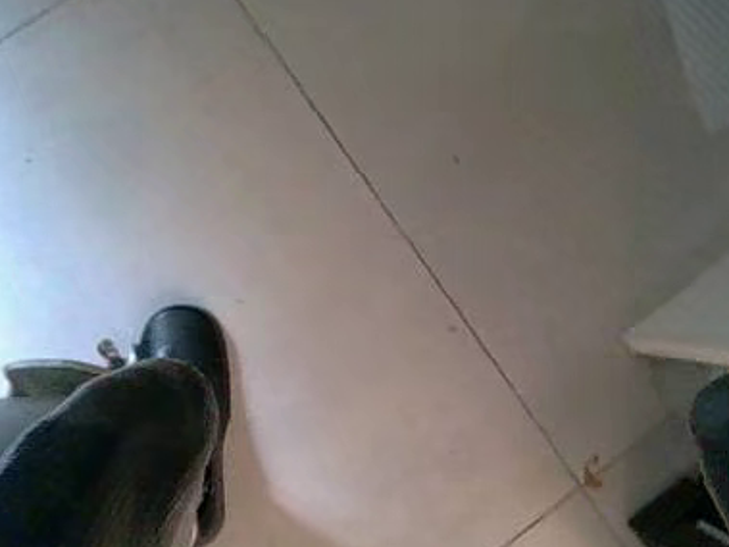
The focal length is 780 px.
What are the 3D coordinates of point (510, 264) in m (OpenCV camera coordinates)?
(0.123, -0.007, 0.648)

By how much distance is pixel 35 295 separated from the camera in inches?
23.75

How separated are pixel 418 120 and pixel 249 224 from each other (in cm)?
15.9

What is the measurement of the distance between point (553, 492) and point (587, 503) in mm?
34

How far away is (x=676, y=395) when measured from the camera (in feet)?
2.19

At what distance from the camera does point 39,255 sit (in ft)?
1.98

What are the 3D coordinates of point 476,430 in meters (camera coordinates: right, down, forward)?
(0.095, 0.134, 0.651)

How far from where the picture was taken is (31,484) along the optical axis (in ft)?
0.22

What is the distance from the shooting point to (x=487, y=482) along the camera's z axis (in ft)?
2.14

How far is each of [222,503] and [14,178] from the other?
30.0 cm

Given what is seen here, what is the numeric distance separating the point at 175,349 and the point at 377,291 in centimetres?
16.6

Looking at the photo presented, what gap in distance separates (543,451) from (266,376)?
0.24 m

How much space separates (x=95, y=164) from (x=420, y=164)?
0.25 meters

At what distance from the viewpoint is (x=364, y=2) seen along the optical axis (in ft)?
2.05

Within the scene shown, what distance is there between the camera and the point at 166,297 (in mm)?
614

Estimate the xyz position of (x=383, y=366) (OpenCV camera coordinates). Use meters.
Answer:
(0.017, 0.078, 0.641)

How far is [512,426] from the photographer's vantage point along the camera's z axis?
654 mm

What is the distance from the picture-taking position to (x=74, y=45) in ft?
1.98
